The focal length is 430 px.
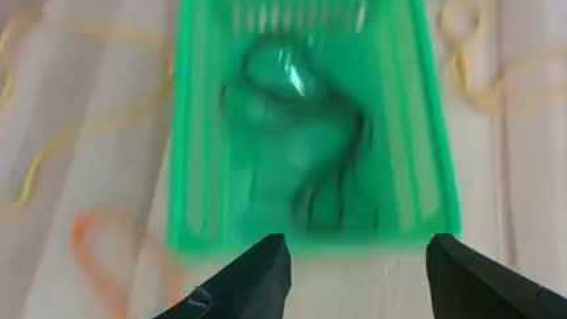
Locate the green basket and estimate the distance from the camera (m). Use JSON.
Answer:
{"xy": [296, 107], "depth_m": 0.241}

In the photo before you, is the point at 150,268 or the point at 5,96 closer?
the point at 150,268

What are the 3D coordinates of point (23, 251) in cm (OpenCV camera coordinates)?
(-12.7, 4.5, 21.9)

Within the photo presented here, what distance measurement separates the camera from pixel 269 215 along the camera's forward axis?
21.9cm

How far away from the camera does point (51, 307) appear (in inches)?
8.20

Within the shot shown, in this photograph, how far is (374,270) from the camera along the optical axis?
0.210 metres

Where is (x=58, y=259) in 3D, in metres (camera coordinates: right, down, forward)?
(-0.109, 0.049, 0.217)

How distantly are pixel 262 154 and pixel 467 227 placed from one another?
11.5 centimetres

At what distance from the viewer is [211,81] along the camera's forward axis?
0.734 ft

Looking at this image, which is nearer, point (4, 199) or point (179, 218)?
point (179, 218)

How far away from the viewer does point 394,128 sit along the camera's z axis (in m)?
0.224

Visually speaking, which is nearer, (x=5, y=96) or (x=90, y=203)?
(x=90, y=203)

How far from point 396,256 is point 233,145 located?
10.3 cm

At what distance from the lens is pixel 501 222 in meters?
0.217

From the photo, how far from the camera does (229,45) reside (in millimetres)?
254

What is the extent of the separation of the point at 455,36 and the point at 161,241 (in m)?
0.209

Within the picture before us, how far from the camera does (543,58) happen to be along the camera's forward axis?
0.253 metres

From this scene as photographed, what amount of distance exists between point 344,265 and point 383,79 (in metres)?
0.106
